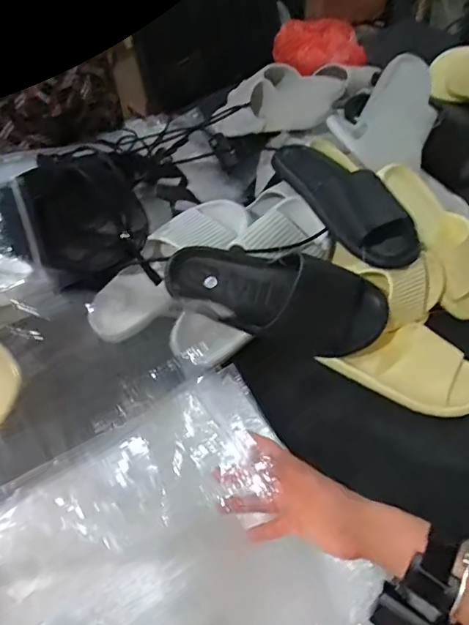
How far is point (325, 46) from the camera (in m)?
1.173
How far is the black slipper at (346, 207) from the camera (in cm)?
71.1
